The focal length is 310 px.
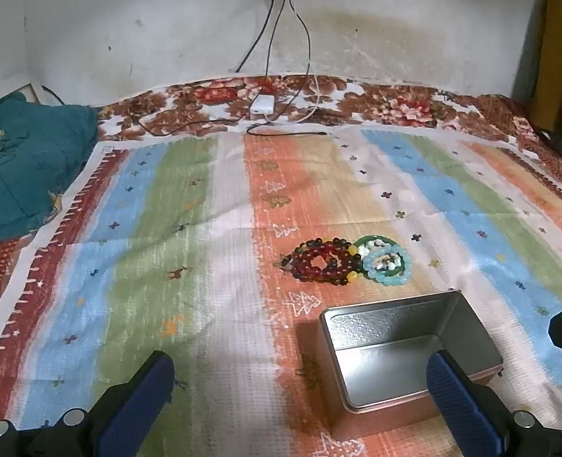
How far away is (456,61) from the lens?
1021 mm

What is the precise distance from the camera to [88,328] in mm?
293

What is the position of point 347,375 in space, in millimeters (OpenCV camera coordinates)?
(61, 133, 256)

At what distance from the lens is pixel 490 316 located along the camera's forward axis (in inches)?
11.93

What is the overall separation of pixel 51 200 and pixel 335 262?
0.532 meters

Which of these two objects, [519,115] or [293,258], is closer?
[293,258]

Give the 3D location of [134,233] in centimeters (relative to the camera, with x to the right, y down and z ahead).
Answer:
(-22.5, 0.2, 43.9)

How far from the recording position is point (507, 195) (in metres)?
0.569

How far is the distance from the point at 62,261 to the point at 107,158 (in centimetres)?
39.2

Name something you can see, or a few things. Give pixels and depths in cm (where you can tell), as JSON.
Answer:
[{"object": "teal blanket", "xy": [8, 173]}, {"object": "floral bedspread", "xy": [386, 102], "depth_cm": 95.6}, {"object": "striped cloth", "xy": [174, 258], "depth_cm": 38.7}, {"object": "open empty metal tin", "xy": [406, 356], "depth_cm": 26.7}, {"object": "white charger", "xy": [263, 105], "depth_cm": 91.0}]

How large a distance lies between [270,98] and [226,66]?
22.1 centimetres

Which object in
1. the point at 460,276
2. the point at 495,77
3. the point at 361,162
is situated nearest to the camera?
the point at 460,276

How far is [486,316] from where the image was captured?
0.304 metres

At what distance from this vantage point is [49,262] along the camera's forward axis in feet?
1.233

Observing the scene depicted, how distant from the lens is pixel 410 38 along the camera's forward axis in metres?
0.965

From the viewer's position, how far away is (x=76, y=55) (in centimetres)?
82.8

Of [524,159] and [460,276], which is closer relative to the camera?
[460,276]

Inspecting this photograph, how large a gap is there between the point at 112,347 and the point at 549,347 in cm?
51.4
